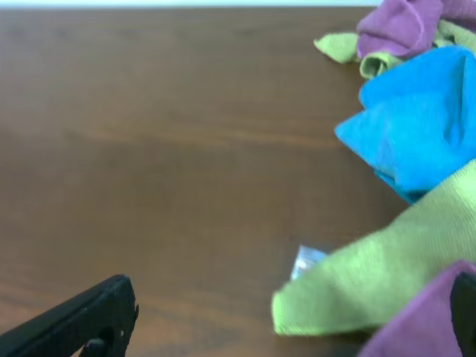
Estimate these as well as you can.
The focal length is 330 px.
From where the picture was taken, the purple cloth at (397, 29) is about 34.3 cm away.
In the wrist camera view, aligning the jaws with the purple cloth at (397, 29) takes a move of 11.3 cm right and 7.3 cm up.
